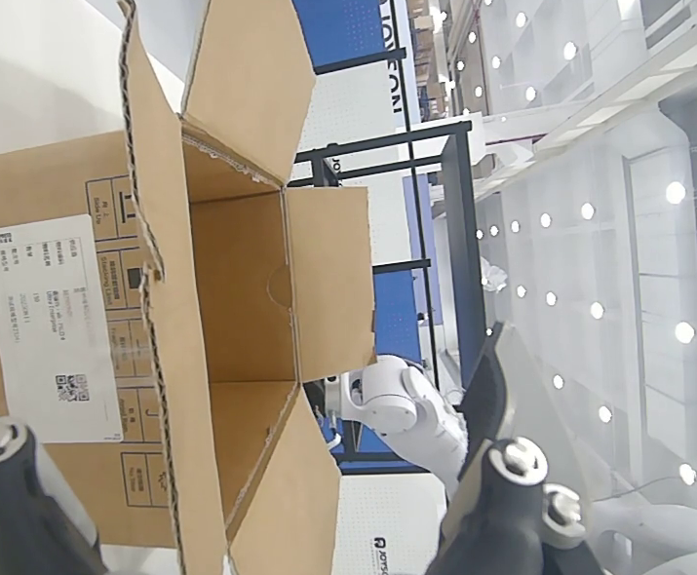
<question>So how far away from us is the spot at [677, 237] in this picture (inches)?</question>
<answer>183.6 inches.</answer>
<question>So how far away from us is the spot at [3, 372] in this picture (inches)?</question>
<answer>9.6 inches.</answer>
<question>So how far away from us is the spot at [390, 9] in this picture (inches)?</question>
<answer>126.3 inches.</answer>
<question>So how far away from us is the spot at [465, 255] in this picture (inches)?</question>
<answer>46.7 inches.</answer>
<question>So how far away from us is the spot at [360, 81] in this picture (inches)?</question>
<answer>128.3 inches.</answer>
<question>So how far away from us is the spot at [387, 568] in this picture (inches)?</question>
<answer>133.4 inches.</answer>
